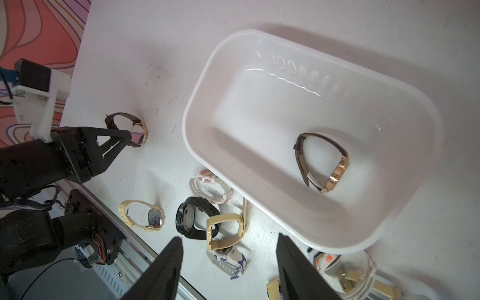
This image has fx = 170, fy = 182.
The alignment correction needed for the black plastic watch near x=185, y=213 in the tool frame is 7.7 centimeters to the left and 11.3 centimeters down.
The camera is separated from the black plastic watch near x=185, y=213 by 26.3 centimeters.
